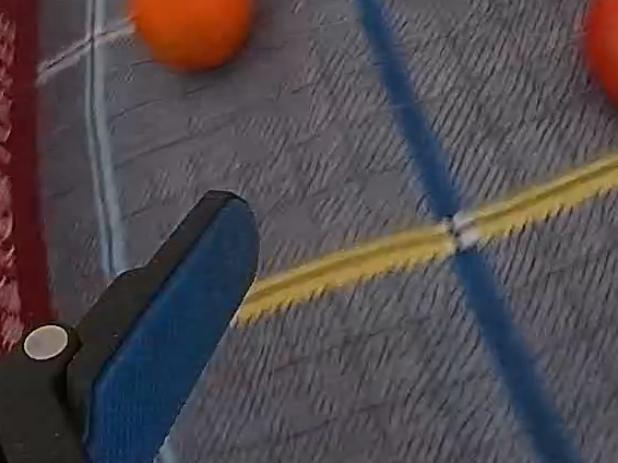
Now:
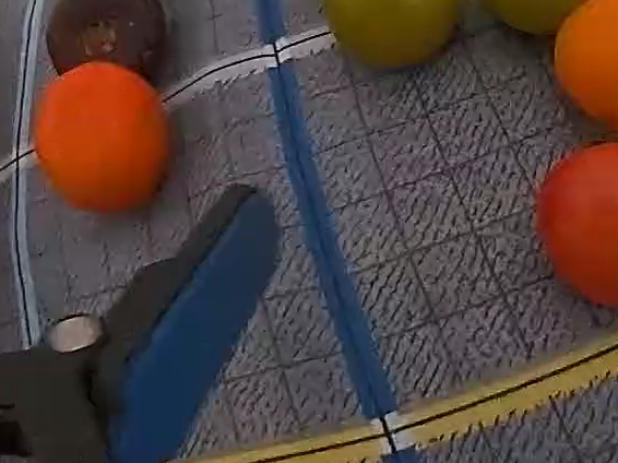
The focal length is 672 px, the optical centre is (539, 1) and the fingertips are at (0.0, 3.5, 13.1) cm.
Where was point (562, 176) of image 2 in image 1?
[601, 7]
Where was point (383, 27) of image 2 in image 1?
out of view
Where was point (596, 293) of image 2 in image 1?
out of view
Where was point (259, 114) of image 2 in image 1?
out of view
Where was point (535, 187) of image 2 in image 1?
[574, 29]
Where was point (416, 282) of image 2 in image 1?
[477, 106]
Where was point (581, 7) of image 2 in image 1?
out of view
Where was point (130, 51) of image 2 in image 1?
out of view
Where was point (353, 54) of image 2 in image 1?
out of view
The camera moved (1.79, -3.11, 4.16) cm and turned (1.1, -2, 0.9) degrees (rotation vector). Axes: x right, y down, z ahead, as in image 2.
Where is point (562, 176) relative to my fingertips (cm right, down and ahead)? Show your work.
Match in image 1: (601, 7)
Lens distortion: small
Without the rotation = (601, 7) rotated by (-1.1, 2, -0.9) degrees = (625, 19)
Disparity in y = 19 - 176 = -157 px
Pixels from centre = 19 - 1 = 18 px
Depth = (focal length * move down - pixels from centre * move ahead) / disparity = (672 * (-3.11) - 18 * 4.16) / (-157) = (-2089.92 - 74.88) / (-157) = -2164.8 / (-157) = 13.8 cm
Right of the camera = (x - centre x) * depth / focal length = (562 - 539) * 13.8 / 672 = 0.5 cm
Down from the camera = (y - centre y) * depth / focal length = (176 - 1) * 13.8 / 672 = 3.6 cm
From the fingertips = (right, down, depth) - fingertips = (0.5, 3.6, 13.8) - (0.0, 3.5, 13.1) = (0.5, 0.1, 0.7) cm
Between the fingers? maybe
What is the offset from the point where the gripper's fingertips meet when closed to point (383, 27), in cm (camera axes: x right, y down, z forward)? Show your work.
Match in image 1: out of view, so can't triangulate
Estimated depth: about 15.8 cm
Right of the camera = (x - centre x) * depth / focal length = (383 - 539) * 15.8 / 672 = -3.7 cm
Down from the camera = (y - centre y) * depth / focal length = (27 - 1) * 15.8 / 672 = 0.6 cm
From the fingertips = (right, down, depth) - fingertips = (-3.7, 0.6, 15.8) - (0.0, 3.5, 13.1) = (-3.7, -2.9, 2.7) cm
Between the fingers? no
